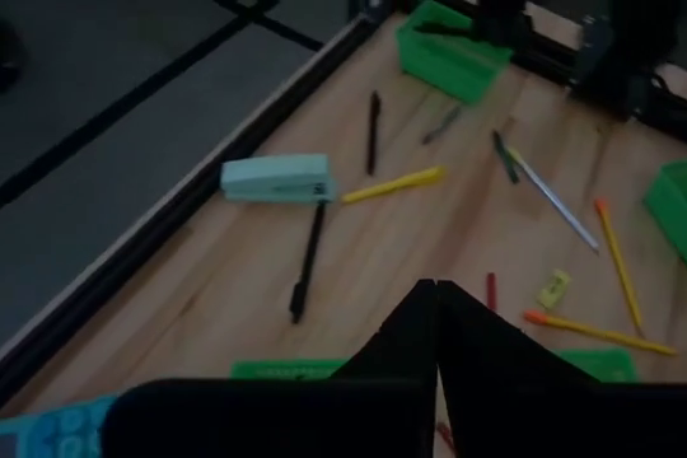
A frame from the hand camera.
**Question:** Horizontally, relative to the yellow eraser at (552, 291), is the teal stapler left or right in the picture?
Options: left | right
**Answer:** left

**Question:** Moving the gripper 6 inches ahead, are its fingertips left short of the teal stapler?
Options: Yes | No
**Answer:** Yes

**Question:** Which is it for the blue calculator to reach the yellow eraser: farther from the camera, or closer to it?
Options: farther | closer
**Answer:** farther

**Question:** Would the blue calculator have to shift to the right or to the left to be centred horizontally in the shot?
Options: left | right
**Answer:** right

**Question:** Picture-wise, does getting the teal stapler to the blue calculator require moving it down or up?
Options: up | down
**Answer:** down

